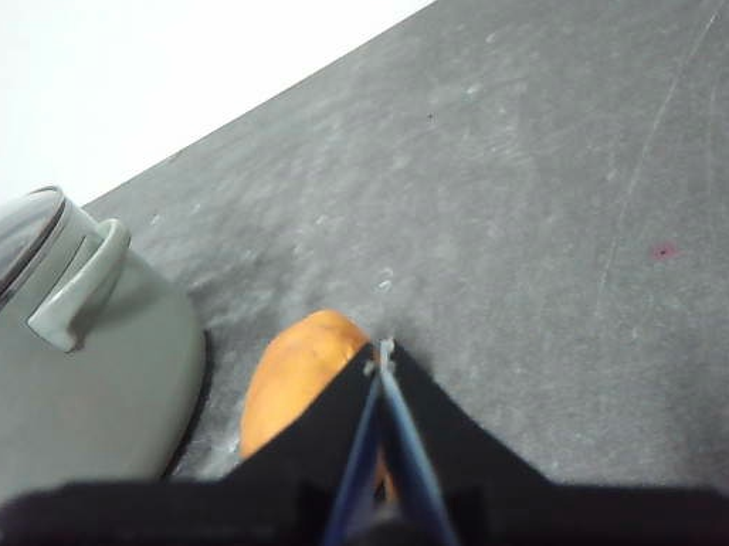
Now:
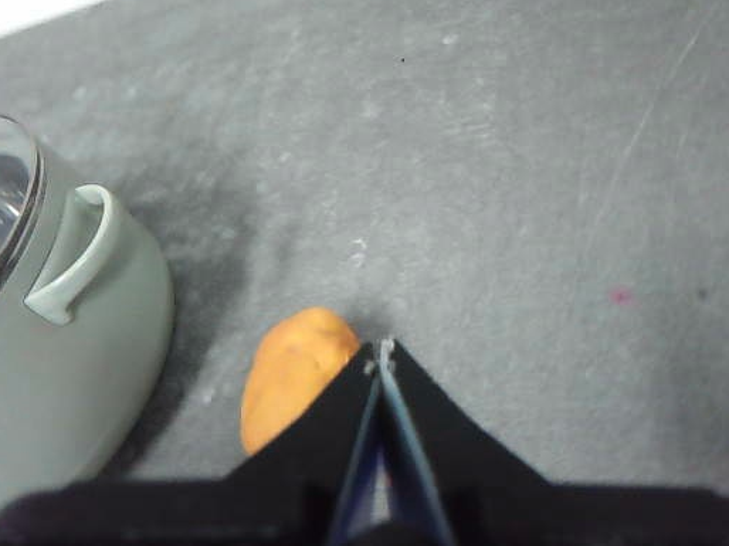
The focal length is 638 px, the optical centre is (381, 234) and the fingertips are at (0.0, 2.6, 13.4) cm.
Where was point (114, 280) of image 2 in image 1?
[131, 317]
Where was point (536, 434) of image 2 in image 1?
[580, 408]
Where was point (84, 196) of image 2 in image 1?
[98, 232]
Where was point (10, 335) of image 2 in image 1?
[9, 356]
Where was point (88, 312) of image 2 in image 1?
[99, 342]
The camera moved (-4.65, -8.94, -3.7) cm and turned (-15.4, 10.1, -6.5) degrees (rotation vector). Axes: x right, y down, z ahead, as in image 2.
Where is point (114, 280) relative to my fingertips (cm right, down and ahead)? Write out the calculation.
Match in image 1: (131, 317)
Lens distortion: small
With the camera's turn undone = (131, 317) rotated by (15.4, -10.1, 6.5) degrees = (-11, 105)
Parallax in y = 105 - 280 = -175 px
Pixels from centre = 105 - 234 = -129 px
Depth = (focal length * move down - pixels from centre * move ahead) / parallax = (638 * (-8.94) - (-129) * (-3.7)) / (-175) = (-5703.72 - 477.3) / (-175) = -6181.02 / (-175) = 35.3 cm
Right of the camera = (x - centre x) * depth / focal length = (114 - 381) * 35.3 / 638 = -14.8 cm
Down from the camera = (y - centre y) * depth / focal length = (280 - 234) * 35.3 / 638 = 2.5 cm
Offset = (right, down, depth) - fingertips = (-14.8, 2.5, 35.3) - (0.0, 2.6, 13.4) = (-14.8, -0.1, 21.9) cm
Between the fingers? no
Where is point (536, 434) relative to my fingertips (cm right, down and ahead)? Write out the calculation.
Match in image 1: (580, 408)
Lens distortion: small
With the camera's turn undone = (580, 408) rotated by (15.4, -10.1, 6.5) degrees = (447, 243)
Parallax in y = 243 - 434 = -191 px
Pixels from centre = 243 - 234 = 9 px
Depth = (focal length * move down - pixels from centre * move ahead) / parallax = (638 * (-8.94) - 9 * (-3.7)) / (-191) = (-5703.72 - (-33.3)) / (-191) = -5670.42 / (-191) = 29.7 cm
Right of the camera = (x - centre x) * depth / focal length = (536 - 381) * 29.7 / 638 = 7.2 cm
Down from the camera = (y - centre y) * depth / focal length = (434 - 234) * 29.7 / 638 = 9.3 cm
Offset = (right, down, depth) - fingertips = (7.2, 9.3, 29.7) - (0.0, 2.6, 13.4) = (7.2, 6.7, 16.3) cm
Between the fingers? no
